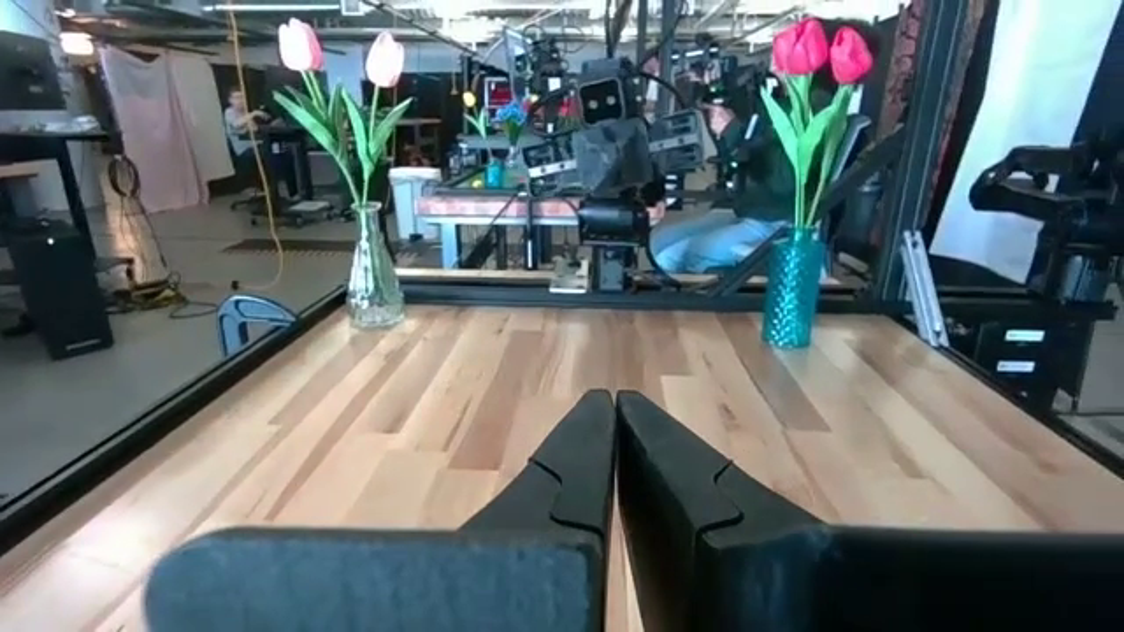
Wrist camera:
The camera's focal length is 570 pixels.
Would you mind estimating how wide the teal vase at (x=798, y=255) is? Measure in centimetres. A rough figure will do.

A gripper closing on the teal vase at (x=798, y=255) needs an opening of about 5 centimetres.

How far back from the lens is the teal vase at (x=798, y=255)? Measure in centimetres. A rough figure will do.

From where the picture was taken, the teal vase at (x=798, y=255) is about 61 centimetres away.

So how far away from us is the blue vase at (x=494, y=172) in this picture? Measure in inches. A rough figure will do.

The blue vase at (x=494, y=172) appears at a camera distance of 81 inches.

